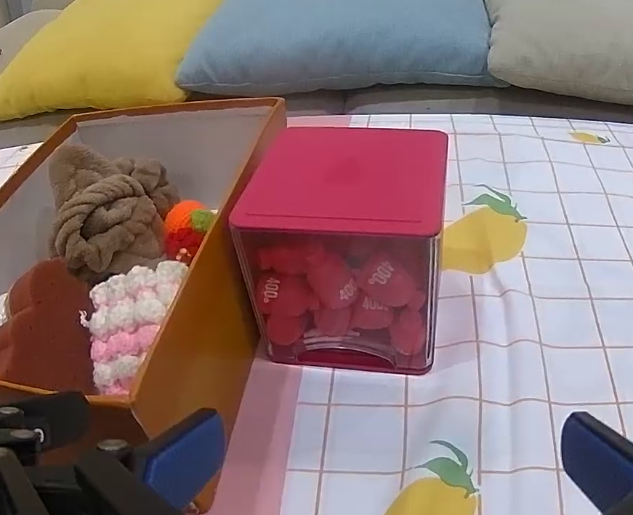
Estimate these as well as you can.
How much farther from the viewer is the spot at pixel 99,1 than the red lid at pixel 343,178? 54.8cm.
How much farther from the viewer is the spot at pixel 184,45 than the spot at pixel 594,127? 14.5cm.
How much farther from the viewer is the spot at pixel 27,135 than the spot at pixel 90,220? 39.3cm.
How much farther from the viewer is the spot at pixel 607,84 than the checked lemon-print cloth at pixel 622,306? 21.4cm.
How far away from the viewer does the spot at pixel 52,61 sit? 75.6cm.
